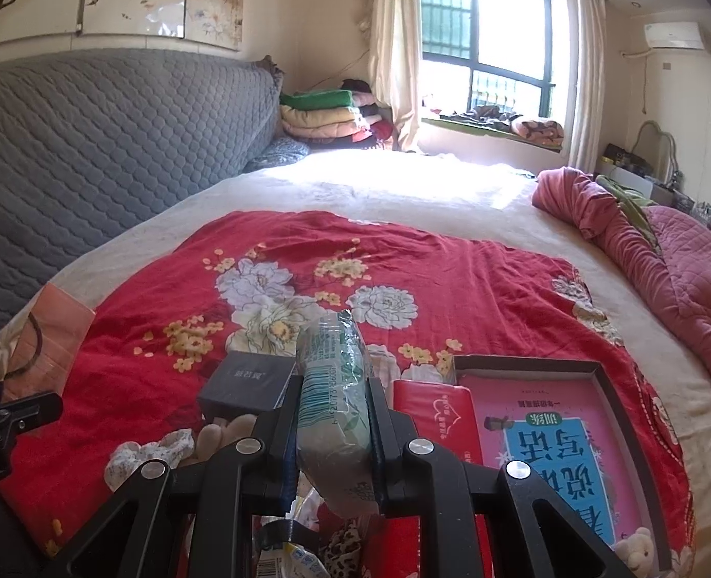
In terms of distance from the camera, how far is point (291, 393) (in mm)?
104

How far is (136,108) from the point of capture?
66.5 cm

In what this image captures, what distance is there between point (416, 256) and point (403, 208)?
296mm

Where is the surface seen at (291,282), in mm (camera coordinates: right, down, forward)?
(-106, -11, 518)

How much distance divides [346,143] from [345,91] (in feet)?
1.138

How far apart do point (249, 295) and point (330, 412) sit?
0.422 metres

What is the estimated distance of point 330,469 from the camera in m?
0.083

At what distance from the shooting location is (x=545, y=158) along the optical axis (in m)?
2.456

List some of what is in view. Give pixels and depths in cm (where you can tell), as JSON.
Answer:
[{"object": "pale green tissue pack", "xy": [332, 388], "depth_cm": 10.0}, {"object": "tray", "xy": [550, 440], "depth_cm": 26.6}, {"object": "dark box", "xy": [247, 381], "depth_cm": 25.9}, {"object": "pink quilt", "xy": [679, 280]}, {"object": "mask", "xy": [54, 337]}, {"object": "floral scrunchie", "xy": [149, 453]}]

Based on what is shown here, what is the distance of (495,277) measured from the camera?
0.544 meters

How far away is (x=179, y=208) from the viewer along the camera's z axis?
821 mm

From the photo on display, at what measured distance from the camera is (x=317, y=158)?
4.775 feet

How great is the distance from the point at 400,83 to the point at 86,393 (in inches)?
108.42

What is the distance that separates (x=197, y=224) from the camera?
28.20 inches

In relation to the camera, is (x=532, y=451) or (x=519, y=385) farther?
(x=519, y=385)

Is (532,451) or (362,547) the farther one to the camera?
(532,451)

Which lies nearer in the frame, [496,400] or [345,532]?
[345,532]

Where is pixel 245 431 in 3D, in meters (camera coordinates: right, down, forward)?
(-0.084, 0.110, 0.218)
